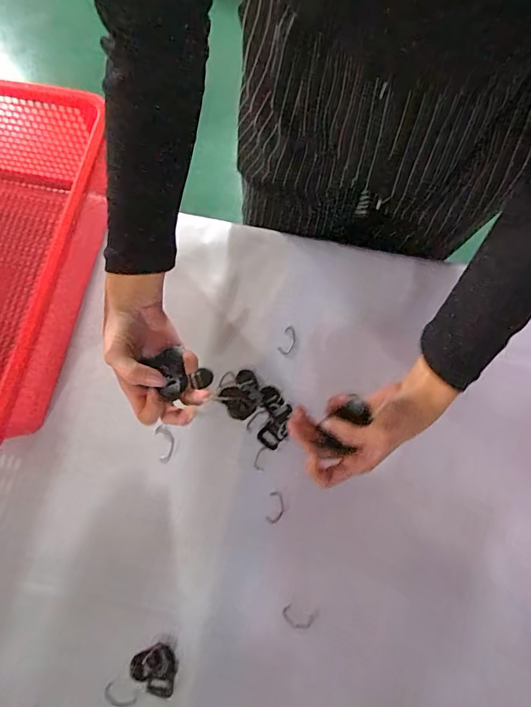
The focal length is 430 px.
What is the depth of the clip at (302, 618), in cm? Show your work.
Edge pixels: (281, 611), (314, 621)
True span ≈ 3.4 cm
Apparent span = sqrt((314 - 281)^2 + (621 - 611)^2) = 34 px
Distance from the camera = focal length * true span / apparent span = 430 * 3.4 / 34 = 43.0 cm
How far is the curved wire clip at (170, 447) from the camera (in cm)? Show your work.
Edge pixels: (160, 424), (167, 462)
True span ≈ 4.3 cm
Apparent span = sqrt((167 - 160)^2 + (462 - 424)^2) = 39 px
Distance from the camera = focal length * true span / apparent span = 430 * 4.3 / 39 = 47.4 cm
